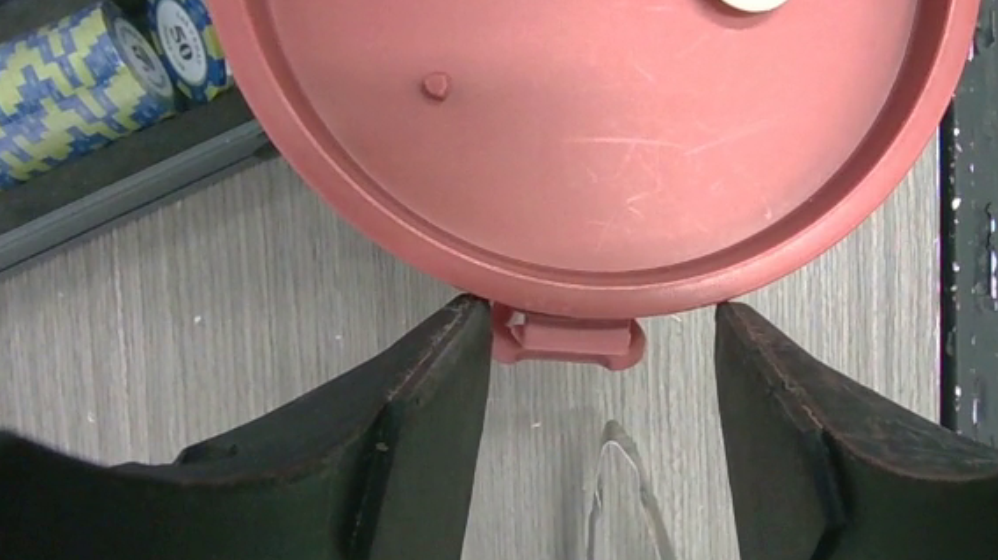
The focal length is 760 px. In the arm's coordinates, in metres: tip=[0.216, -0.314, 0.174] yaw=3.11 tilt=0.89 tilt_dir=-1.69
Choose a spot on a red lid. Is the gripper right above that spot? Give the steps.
Red lid: pixel (605, 143)
Spot straight below the gripper: (600, 313)
Gap right in the picture ≈ 0.001 m
Gap up in the picture ≈ 0.033 m
Picture right, in the arm's axes = (cos(yaw), sin(yaw)) = (cos(3.11), sin(3.11)) = (-1.000, 0.032)
Picture up, in the arm's axes = (-sin(yaw), cos(yaw)) = (-0.032, -1.000)
Move = gap right · picture right + gap up · picture up = 0.001 · (-1.000, 0.032) + 0.033 · (-0.032, -1.000) = (-0.002, -0.033) m
Goal = tip + move = (0.216, -0.314) + (-0.002, -0.033) = (0.214, -0.347) m
Distance to move = √((-0.002)² + (-0.033)²) = 0.033 m
Lined up (within 0.02 m)? 0.033 ≥ 0.02, so no
